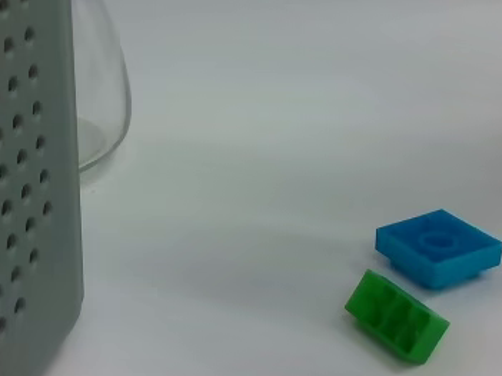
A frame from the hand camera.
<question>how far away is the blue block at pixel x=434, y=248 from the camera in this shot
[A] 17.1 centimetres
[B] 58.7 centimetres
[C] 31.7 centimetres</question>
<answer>C</answer>
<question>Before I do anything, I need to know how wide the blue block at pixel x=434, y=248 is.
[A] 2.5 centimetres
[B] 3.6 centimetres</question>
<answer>B</answer>
